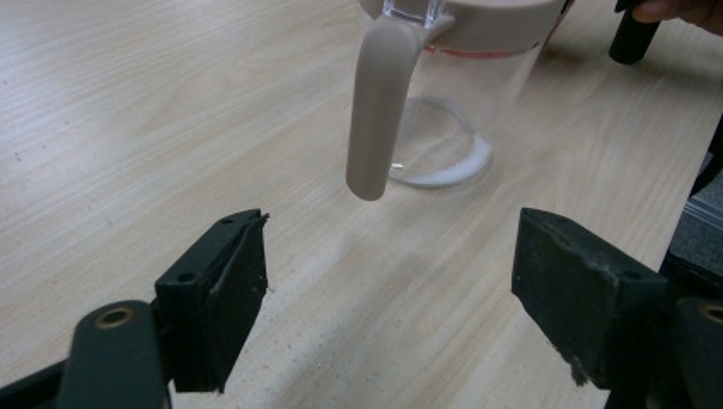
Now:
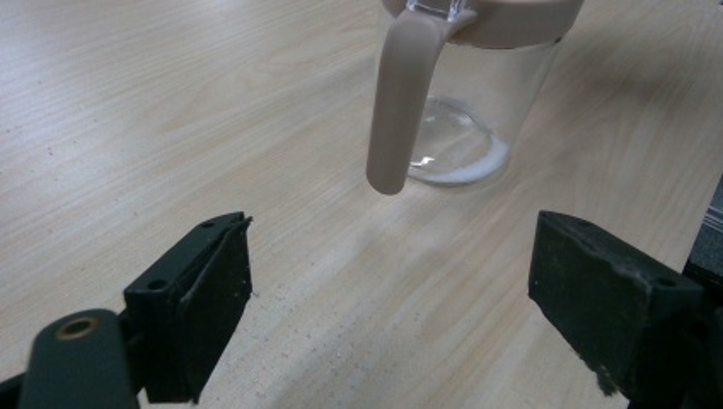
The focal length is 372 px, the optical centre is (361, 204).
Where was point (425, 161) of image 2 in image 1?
[407, 162]
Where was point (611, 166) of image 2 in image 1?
[592, 165]
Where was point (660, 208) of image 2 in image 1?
[639, 208]
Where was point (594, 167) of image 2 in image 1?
[575, 167]
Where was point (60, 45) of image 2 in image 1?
[26, 41]
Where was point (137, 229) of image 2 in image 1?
[111, 238]
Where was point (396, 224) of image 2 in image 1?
[378, 228]
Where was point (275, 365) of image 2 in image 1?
[255, 377]
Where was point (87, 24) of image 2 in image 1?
[55, 19]
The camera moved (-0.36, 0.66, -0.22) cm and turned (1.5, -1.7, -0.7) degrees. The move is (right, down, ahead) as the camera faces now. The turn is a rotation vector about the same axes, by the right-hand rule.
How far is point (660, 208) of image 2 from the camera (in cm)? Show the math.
In image 1: (639, 208)
Lens distortion: small
Corrected for the turn = (639, 208) rotated by (-1.5, 1.7, 0.7) degrees = (657, 221)
Disparity in y = 221 - 208 = 13 px
Pixels from centre = 221 - 204 = 17 px
Depth = (focal length · move down - pixels from centre · move ahead) / disparity = (372 · 0.66 - 17 · (-0.22)) / 13 = (245.52 - (-3.74)) / 13 = 249.26 / 13 = 19.2 cm
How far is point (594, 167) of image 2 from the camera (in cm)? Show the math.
In image 1: (575, 167)
Lens distortion: small
Corrected for the turn = (575, 167) rotated by (-1.5, 1.7, 0.7) degrees = (590, 179)
Disparity in y = 179 - 167 = 12 px
Pixels from centre = 179 - 204 = -25 px
Depth = (focal length · move down - pixels from centre · move ahead) / disparity = (372 · 0.66 - (-25) · (-0.22)) / 12 = (245.52 - 5.5) / 12 = 240.02 / 12 = 20.0 cm
